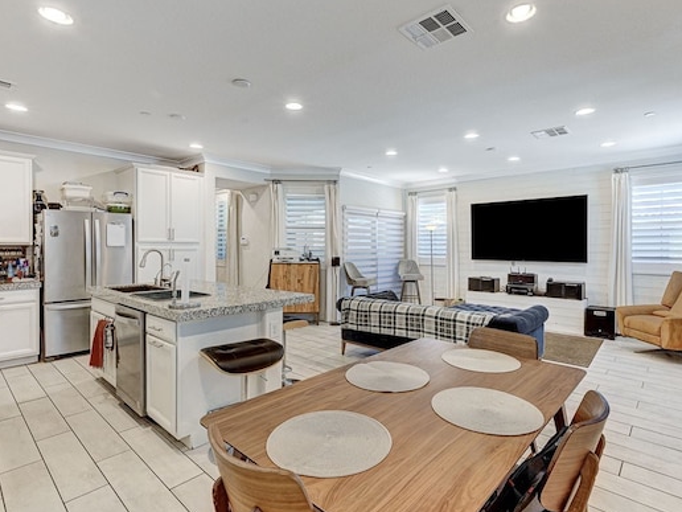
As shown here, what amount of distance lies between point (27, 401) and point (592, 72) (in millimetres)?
5265

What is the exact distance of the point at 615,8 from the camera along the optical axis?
81.0 inches

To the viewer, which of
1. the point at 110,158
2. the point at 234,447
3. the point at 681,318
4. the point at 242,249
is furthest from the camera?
the point at 242,249

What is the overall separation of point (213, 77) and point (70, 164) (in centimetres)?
328

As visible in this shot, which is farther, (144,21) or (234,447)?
(144,21)

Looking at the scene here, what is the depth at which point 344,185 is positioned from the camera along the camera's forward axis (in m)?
6.86

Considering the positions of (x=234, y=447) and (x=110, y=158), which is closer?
(x=234, y=447)

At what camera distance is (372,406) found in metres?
1.41

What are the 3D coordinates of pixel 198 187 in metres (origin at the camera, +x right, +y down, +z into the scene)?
(-2.06, -1.01, 5.54)

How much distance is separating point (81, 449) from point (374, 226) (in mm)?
5857

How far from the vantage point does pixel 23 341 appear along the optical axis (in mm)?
4181

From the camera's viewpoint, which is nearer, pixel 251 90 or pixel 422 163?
pixel 251 90

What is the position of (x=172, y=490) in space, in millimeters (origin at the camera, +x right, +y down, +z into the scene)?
(-925, 1284, 2130)

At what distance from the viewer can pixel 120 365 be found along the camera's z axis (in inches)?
123

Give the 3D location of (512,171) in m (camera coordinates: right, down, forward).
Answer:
(3.01, -1.49, 6.59)

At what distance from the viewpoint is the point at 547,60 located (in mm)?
2647

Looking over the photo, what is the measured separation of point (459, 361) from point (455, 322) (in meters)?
1.74

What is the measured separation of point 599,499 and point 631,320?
11.5ft

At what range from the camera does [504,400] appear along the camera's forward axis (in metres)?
1.46

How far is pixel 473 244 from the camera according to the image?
7.18 metres

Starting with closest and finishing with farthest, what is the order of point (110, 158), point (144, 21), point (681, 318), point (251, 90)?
point (144, 21), point (251, 90), point (681, 318), point (110, 158)

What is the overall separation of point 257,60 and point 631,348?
5553 mm

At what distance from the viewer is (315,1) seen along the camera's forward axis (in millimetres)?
2043
